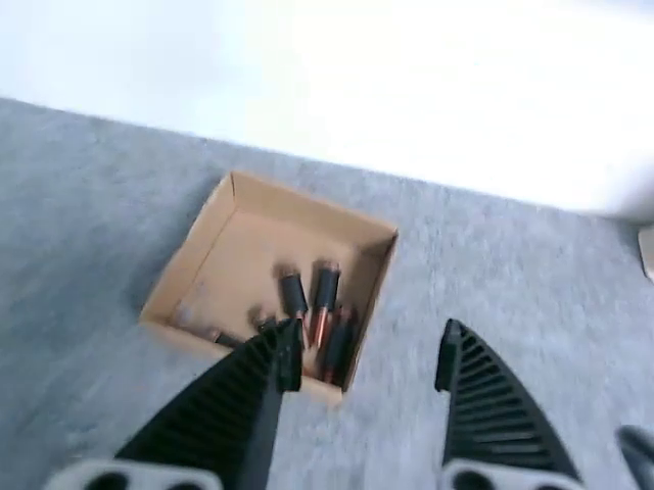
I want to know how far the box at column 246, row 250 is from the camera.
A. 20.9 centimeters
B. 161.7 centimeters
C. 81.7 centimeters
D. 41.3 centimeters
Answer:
D
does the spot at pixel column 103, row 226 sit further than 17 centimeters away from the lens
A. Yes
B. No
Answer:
A
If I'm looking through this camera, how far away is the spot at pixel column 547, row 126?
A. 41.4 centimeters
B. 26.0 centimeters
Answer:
A
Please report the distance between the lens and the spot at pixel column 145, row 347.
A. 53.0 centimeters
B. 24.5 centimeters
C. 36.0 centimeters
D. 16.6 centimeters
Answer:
C
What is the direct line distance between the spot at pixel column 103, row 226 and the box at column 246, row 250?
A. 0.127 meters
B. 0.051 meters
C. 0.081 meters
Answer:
A
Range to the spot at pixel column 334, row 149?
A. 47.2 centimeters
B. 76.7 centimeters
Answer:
A
